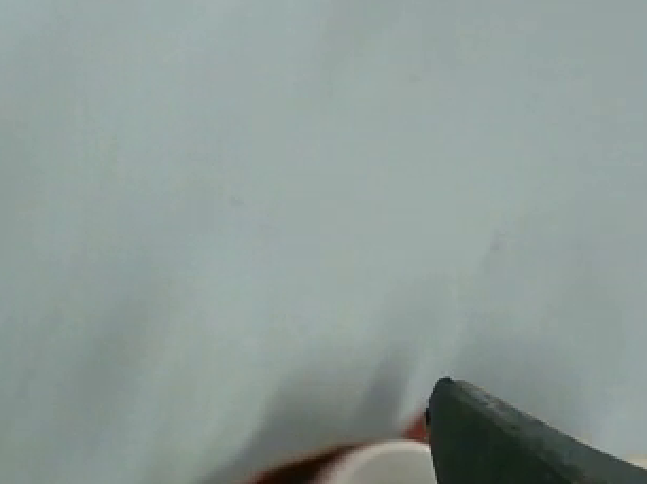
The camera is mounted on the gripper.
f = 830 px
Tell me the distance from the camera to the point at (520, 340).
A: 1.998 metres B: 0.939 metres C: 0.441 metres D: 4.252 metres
C
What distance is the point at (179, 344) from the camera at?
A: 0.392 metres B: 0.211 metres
A
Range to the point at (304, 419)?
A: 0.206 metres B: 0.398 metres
B
